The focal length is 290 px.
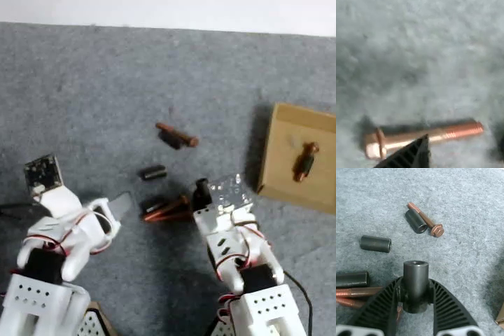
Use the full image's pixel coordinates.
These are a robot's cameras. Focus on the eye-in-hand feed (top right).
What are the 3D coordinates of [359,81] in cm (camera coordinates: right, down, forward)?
(-3.4, -0.1, 16.6)

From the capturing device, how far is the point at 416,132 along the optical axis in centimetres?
16.6

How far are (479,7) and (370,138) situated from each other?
112 mm

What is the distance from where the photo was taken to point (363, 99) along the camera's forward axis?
0.164 metres

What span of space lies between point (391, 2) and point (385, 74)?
0.147 ft

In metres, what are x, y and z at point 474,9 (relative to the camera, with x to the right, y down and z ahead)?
(0.036, -0.049, 0.194)

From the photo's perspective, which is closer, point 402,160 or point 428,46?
point 402,160

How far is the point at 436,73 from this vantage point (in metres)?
0.179

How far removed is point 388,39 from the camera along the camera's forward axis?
0.175 metres

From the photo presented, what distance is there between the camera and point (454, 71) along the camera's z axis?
0.598 ft

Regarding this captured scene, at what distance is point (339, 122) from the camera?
0.521ft

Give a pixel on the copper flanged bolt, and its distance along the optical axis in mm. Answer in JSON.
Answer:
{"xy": [442, 134], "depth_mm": 167}

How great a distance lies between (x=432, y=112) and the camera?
0.173 meters

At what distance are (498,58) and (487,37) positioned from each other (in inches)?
0.63

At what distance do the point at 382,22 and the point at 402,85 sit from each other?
1.55 inches

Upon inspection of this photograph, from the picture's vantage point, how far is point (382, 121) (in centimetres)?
16.5

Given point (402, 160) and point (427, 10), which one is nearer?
point (402, 160)

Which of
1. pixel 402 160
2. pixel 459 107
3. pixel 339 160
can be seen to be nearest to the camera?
pixel 402 160
